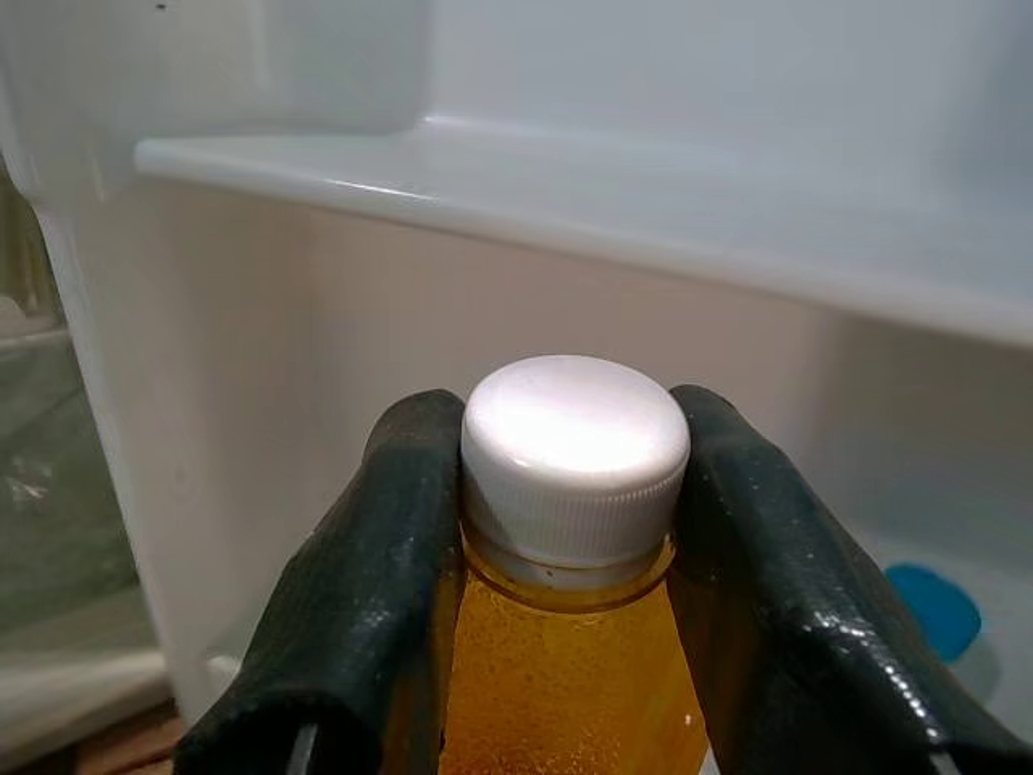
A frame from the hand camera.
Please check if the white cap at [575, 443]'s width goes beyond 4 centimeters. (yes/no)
No
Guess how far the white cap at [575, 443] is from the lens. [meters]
0.075 meters
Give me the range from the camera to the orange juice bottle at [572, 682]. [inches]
3.4 inches
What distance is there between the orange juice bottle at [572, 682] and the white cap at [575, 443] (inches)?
1.3 inches
